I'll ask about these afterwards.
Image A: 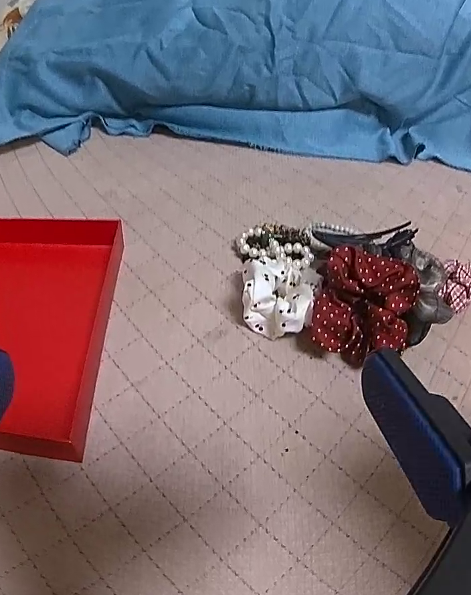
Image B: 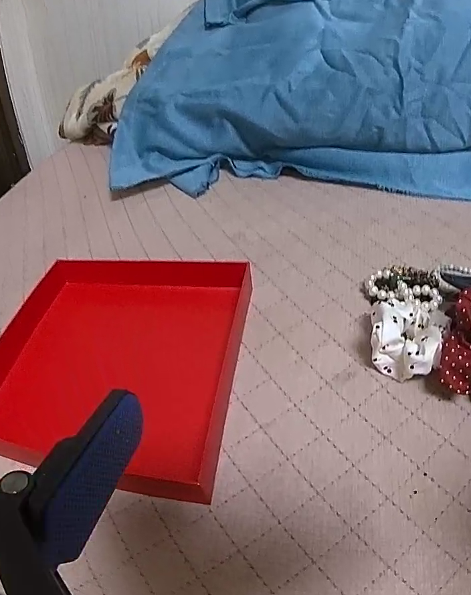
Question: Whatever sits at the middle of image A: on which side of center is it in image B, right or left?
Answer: right

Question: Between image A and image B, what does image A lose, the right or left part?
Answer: left

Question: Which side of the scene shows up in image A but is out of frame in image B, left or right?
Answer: right

